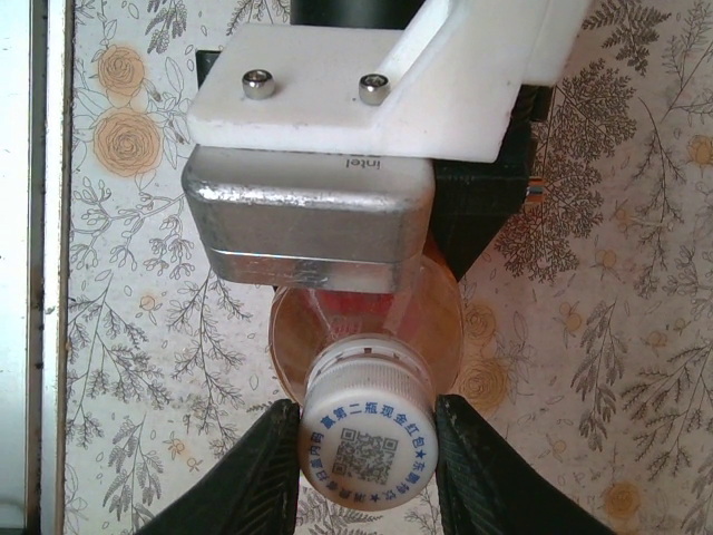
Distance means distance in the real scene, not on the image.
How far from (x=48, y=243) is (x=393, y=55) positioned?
0.265 meters

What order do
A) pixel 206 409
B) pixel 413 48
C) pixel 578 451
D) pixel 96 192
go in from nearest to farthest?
pixel 413 48 < pixel 96 192 < pixel 206 409 < pixel 578 451

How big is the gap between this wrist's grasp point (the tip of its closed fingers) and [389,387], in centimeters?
1.3

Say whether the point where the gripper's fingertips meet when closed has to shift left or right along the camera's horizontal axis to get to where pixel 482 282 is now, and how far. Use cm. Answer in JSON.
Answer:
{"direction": "right", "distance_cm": 7.9}

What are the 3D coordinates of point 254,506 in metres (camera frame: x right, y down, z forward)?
(-0.015, 0.033, 0.060)

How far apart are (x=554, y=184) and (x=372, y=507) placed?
244 mm

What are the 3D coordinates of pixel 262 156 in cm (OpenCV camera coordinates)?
(-1.5, -1.8, 6.9)

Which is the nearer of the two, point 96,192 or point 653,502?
point 96,192

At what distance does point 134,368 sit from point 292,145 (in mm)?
254

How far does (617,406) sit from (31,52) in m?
0.429

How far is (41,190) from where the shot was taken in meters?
0.253

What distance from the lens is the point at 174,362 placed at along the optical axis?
273 millimetres

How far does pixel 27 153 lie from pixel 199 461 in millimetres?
215

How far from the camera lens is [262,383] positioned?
0.913 ft

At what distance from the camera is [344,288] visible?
0.080m

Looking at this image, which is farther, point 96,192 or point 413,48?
point 96,192

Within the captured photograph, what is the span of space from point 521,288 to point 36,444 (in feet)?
1.067

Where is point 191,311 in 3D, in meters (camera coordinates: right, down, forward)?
(-0.104, 0.025, 0.270)

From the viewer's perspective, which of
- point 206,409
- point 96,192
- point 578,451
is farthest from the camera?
point 578,451

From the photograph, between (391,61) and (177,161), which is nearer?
(391,61)

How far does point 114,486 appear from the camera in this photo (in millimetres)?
279

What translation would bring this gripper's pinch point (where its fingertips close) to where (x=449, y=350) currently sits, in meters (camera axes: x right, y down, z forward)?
(0.026, -0.008, 0.036)

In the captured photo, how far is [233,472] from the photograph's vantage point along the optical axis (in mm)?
62

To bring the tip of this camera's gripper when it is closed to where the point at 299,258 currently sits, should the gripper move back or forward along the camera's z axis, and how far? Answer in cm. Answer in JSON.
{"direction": "back", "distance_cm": 2.1}

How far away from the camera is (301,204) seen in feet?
0.217

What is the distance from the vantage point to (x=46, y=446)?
270 mm

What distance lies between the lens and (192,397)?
276 millimetres
